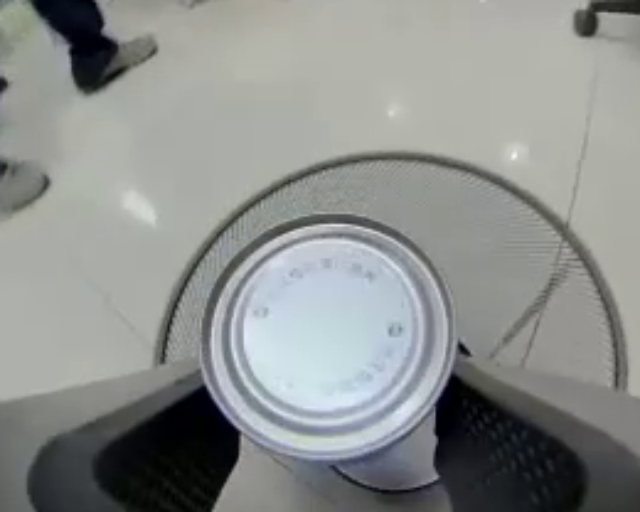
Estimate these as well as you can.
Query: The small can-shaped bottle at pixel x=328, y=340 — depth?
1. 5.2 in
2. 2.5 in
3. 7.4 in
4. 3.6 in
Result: 4
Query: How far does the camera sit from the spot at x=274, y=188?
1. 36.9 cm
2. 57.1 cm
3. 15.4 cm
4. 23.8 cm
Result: 4
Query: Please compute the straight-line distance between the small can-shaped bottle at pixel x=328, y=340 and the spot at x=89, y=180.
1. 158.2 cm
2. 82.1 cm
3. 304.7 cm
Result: 2
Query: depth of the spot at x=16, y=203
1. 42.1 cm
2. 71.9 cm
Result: 2
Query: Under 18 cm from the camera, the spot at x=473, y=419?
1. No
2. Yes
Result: 2
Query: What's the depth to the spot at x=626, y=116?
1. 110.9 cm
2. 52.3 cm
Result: 2
